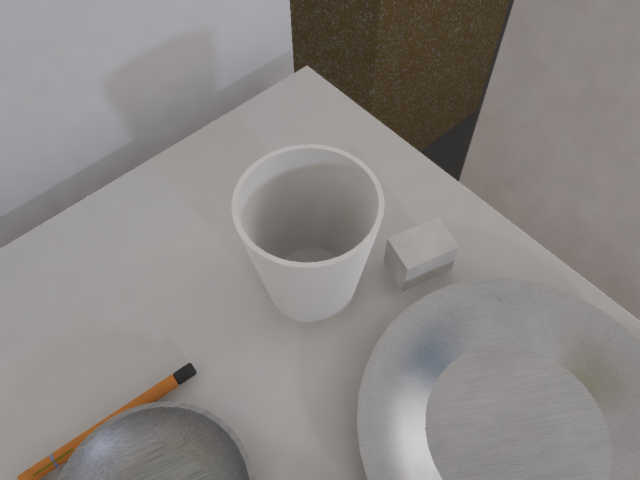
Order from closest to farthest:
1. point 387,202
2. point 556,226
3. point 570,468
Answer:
1. point 570,468
2. point 387,202
3. point 556,226

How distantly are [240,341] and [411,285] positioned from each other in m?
0.116

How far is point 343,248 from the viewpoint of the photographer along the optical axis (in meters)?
0.378

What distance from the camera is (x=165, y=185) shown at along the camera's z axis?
1.409 feet

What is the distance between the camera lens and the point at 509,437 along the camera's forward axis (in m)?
0.324

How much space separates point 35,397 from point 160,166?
0.606ft

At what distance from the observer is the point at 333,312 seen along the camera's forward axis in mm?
358

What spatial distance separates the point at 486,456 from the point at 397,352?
0.243 ft

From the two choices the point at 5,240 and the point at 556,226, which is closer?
the point at 5,240

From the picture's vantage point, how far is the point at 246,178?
31.5 centimetres

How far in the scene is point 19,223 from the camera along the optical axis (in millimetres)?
442

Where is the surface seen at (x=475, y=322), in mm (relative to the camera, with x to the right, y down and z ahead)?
(96, 51, 355)

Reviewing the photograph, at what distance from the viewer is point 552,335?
1.152ft

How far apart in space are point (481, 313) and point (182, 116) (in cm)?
29.4

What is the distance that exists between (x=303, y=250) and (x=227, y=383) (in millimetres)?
102

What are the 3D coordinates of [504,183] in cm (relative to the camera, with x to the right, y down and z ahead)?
(29.6, -9.1, 92.2)

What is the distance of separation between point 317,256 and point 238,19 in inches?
8.26

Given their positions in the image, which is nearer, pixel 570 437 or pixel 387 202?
pixel 570 437

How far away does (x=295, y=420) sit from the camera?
1.096 feet

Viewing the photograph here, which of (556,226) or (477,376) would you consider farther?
(556,226)

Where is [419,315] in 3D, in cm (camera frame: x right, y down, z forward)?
(6.1, 4.6, 35.1)

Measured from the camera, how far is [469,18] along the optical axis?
1358 millimetres

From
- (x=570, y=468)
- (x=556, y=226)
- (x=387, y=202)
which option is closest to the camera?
(x=570, y=468)
